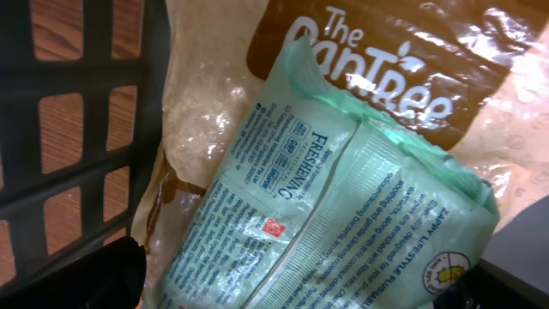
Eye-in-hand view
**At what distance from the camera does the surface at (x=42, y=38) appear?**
Estimated at 7.2 cm.

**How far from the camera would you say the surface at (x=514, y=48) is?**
About 7.7 cm.

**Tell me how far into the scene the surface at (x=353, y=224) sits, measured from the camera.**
Approximately 7.5 cm.

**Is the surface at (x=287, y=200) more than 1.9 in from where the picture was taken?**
yes

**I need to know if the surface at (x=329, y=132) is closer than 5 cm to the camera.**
no

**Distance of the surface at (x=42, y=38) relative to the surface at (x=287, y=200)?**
Somewhere around 7.8 cm.

